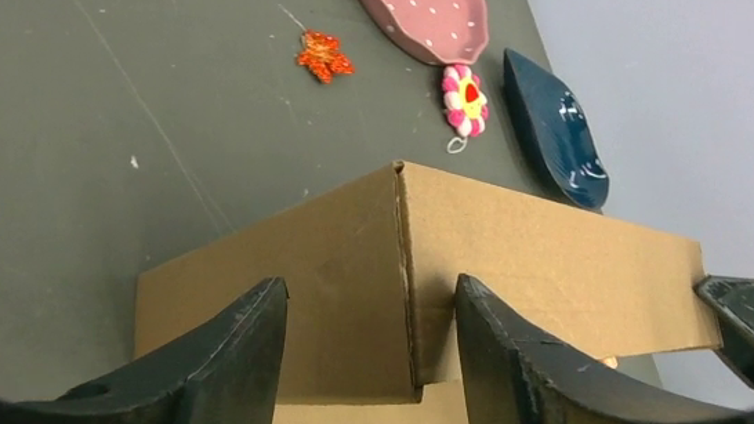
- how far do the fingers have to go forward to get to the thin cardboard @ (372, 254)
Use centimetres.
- 0.6 centimetres
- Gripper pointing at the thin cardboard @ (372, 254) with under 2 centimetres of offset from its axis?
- yep
